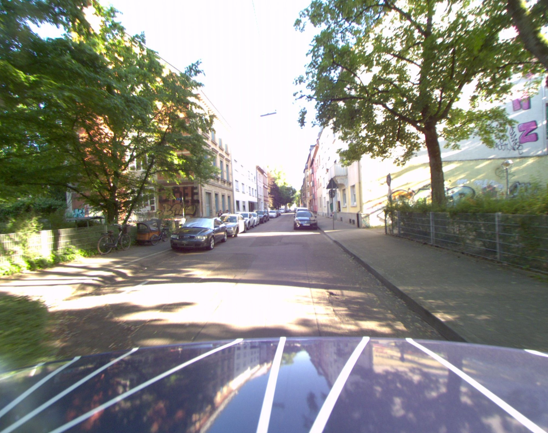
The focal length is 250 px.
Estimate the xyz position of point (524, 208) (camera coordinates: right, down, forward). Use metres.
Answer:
(5.59, -0.17, 5.26)

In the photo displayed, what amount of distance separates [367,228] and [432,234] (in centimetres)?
766

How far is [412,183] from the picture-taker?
1505 cm

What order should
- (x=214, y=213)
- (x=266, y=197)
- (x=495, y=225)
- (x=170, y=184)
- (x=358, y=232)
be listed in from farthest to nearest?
(x=266, y=197)
(x=214, y=213)
(x=170, y=184)
(x=358, y=232)
(x=495, y=225)

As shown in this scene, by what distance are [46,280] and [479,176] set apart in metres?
20.8

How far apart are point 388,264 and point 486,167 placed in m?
13.4

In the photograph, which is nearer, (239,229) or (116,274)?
(116,274)

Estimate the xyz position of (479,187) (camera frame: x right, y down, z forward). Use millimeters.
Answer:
(12689, -1778, 14630)

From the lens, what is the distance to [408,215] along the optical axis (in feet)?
30.1

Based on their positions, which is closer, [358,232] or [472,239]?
[472,239]

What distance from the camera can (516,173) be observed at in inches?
567

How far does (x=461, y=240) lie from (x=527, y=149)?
14187 mm

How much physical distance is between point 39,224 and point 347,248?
1174 centimetres

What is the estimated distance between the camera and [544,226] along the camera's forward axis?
13.7 feet

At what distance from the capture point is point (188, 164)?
48.6 ft

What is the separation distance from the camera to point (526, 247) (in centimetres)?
453

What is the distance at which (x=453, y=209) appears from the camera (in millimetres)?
6884

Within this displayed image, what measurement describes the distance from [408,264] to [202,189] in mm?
17435

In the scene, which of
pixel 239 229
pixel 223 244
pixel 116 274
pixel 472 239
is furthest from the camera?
pixel 239 229

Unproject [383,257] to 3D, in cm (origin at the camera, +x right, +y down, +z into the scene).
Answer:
(338, 127, 745)

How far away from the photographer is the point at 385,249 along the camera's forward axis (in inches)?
342

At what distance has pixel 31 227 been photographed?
8269 millimetres

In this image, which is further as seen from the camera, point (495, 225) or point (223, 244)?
point (223, 244)
